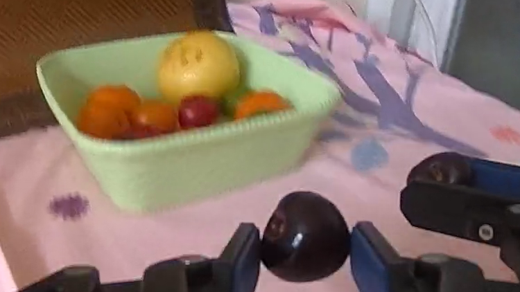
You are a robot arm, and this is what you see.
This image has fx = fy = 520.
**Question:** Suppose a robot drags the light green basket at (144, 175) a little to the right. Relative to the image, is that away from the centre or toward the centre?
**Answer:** toward the centre

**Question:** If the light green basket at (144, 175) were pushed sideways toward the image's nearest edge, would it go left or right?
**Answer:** left

